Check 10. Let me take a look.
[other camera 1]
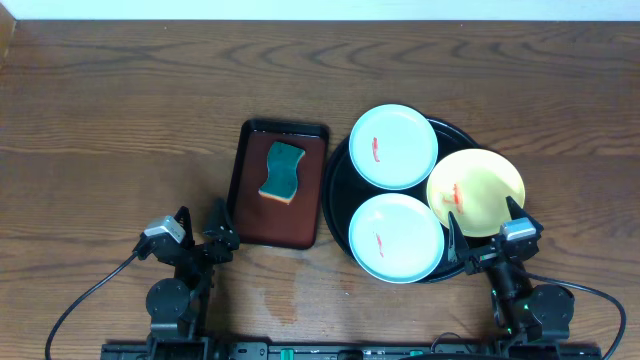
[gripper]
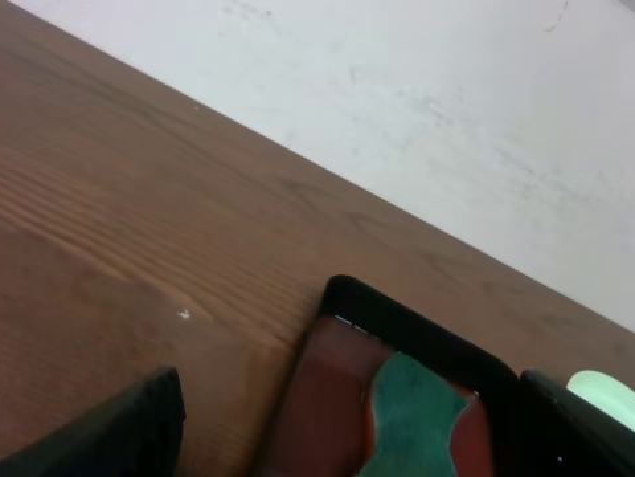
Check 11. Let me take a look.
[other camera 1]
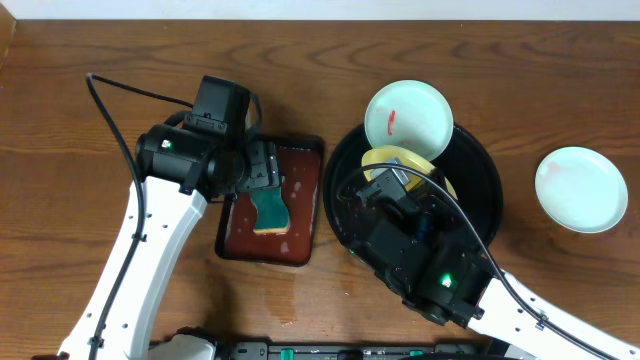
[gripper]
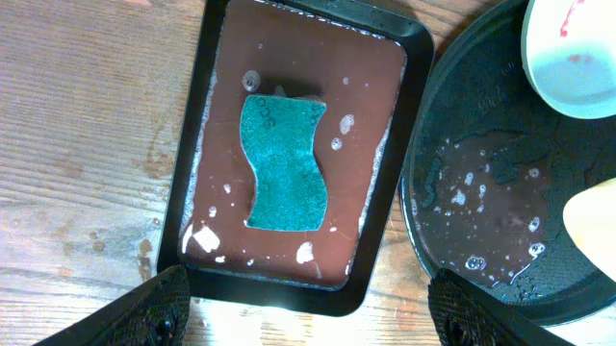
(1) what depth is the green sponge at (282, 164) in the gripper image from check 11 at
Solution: 0.270 meters.
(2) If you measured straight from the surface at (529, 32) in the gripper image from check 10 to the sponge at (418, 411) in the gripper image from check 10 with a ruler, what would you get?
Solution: 0.449 meters.
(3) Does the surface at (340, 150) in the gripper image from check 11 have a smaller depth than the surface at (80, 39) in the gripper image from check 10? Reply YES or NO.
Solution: YES.
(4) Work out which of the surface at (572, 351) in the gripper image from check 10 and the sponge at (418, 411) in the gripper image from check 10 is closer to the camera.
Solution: The sponge at (418, 411) in the gripper image from check 10.
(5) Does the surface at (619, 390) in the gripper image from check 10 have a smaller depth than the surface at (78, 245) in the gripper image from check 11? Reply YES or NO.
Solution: NO.
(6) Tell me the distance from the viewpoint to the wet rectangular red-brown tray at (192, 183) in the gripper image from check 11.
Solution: 0.286 meters.
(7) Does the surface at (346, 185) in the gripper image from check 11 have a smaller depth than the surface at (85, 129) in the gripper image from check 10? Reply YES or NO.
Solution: YES.
